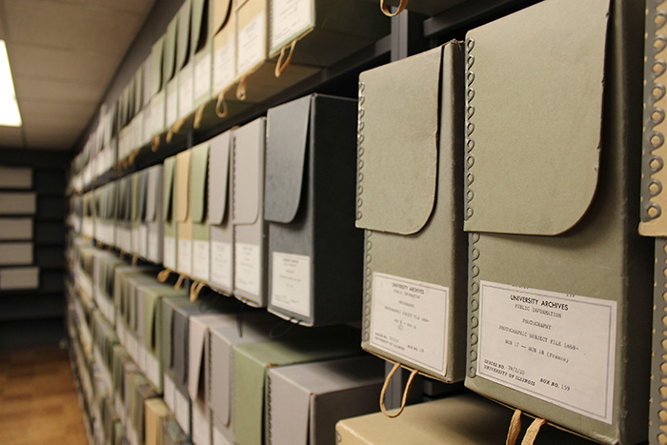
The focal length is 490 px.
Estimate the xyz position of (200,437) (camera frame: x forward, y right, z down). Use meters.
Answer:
(1.26, -0.34, 0.55)

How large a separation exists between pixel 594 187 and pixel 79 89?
13.1 feet

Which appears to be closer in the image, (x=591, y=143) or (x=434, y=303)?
(x=591, y=143)

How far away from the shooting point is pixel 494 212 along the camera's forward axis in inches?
17.2

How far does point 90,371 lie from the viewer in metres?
3.48

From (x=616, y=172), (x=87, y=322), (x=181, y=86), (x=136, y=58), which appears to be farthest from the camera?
(x=87, y=322)

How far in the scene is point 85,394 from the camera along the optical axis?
397 centimetres

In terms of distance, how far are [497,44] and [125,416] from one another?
2.27m

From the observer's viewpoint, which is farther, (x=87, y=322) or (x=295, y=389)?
(x=87, y=322)

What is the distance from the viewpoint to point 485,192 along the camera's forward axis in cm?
45

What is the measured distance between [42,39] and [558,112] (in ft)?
9.85

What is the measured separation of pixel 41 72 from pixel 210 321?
280 cm

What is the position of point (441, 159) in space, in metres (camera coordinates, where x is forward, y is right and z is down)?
(0.50, 0.11, -0.06)

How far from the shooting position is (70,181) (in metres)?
5.89

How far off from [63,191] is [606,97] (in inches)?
287

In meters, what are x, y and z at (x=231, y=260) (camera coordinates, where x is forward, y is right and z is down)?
(1.05, -0.22, 0.08)

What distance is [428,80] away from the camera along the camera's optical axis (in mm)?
519

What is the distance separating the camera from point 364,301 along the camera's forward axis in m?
0.62

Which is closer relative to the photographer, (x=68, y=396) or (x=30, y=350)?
(x=68, y=396)

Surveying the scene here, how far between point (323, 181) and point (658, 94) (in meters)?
0.49

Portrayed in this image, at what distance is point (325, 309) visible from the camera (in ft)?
2.48

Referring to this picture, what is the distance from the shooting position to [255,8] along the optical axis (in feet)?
2.99

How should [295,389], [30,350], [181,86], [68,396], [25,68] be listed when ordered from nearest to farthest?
[295,389], [181,86], [25,68], [68,396], [30,350]
